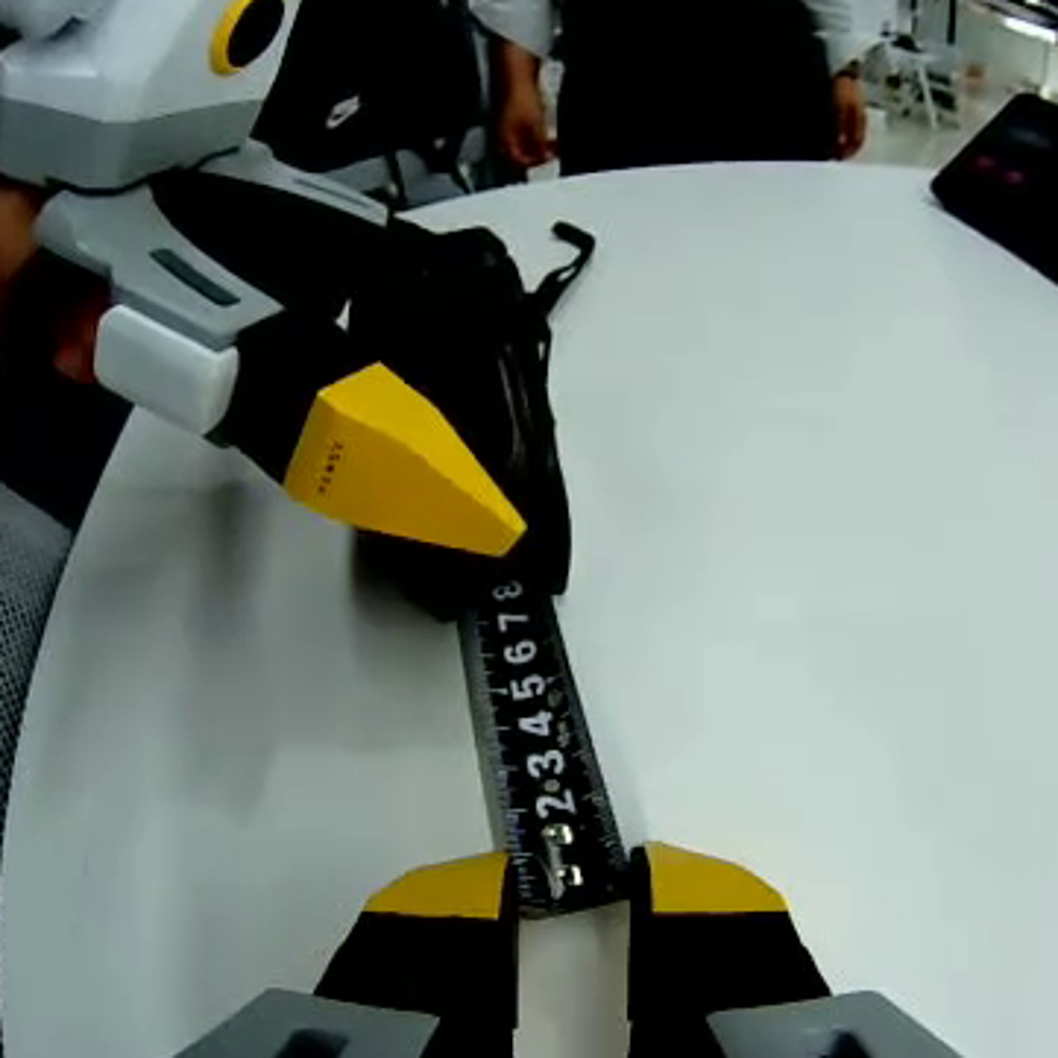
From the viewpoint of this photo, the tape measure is 5 inches away.
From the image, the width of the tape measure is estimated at 1 inch.
